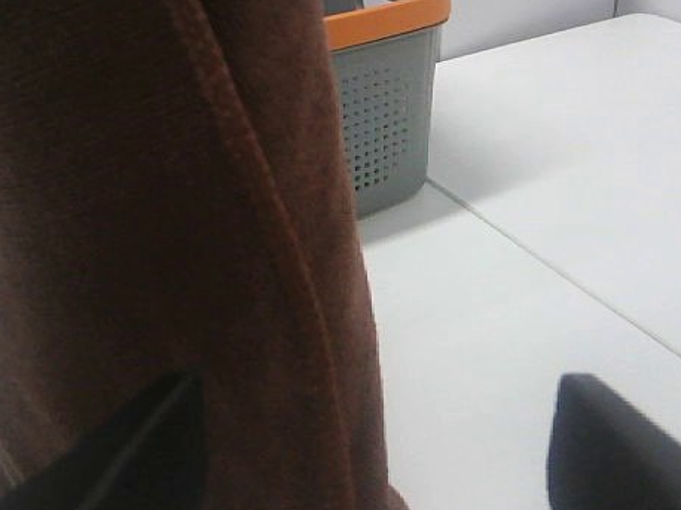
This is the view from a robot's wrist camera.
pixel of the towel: (139, 199)
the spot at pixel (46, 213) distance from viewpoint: 11.2 centimeters
